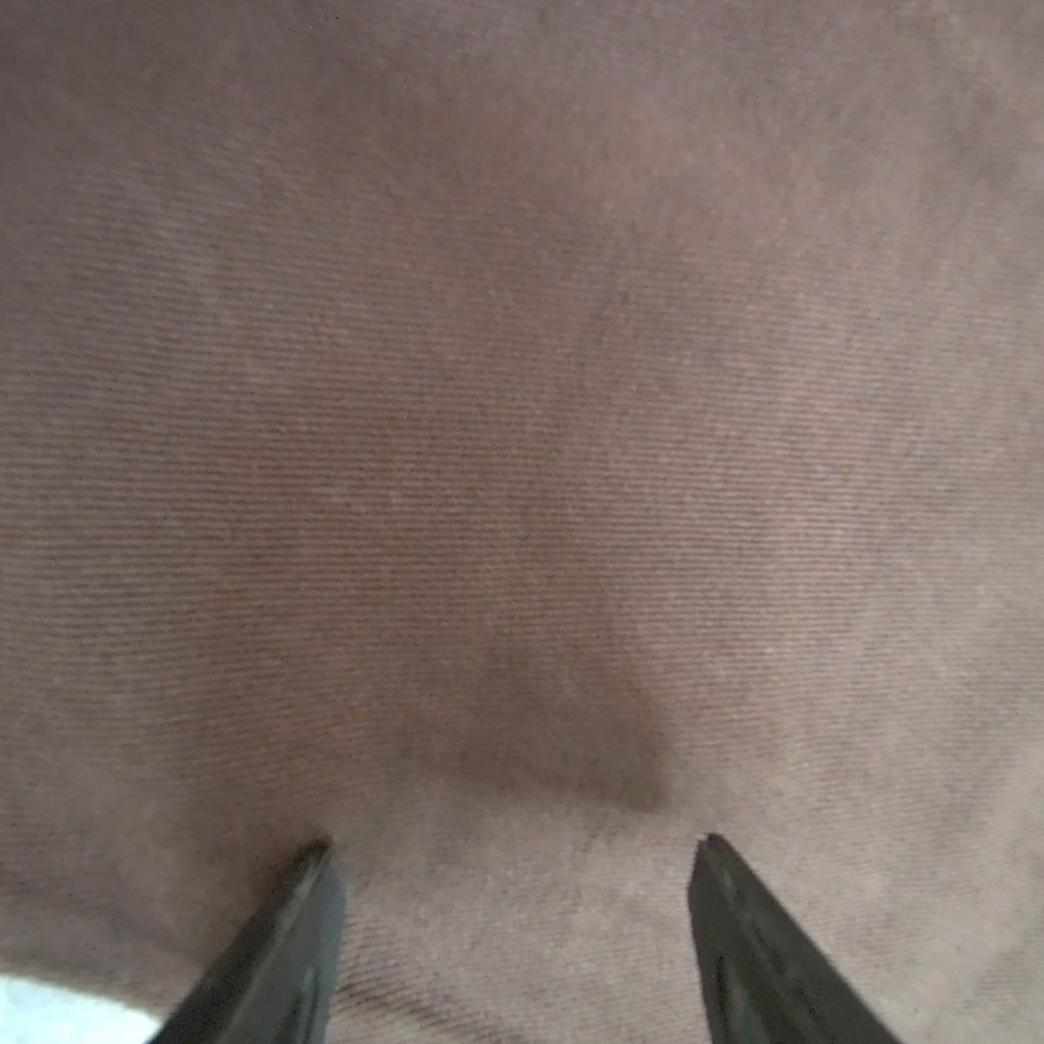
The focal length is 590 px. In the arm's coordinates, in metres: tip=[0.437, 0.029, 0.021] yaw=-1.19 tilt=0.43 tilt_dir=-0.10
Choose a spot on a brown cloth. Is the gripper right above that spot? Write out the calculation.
Brown cloth: pixel (525, 440)
Spot straight below the gripper: (498, 838)
Gap right in the image ≈ 0.005 m
Gap up in the image ≈ 0.066 m
Image right, in the arm's axes = (cos(yaw), sin(yaw)) = (cos(-1.19), sin(-1.19)) = (0.372, -0.928)
Image up, in the arm's axes = (-sin(yaw), cos(yaw)) = (0.928, 0.372)
Move = gap right · image right + gap up · image up = 0.005 · (0.372, -0.928) + 0.066 · (0.928, 0.372) = (0.063, 0.020) m
New position = tip + move = (0.437, 0.029) + (0.063, 0.020) = (0.500, 0.049) m
Length of the move = √(0.063² + 0.020²) = 0.066 m
Lined up (within 0.02 m)? 0.066 ≥ 0.02, so no
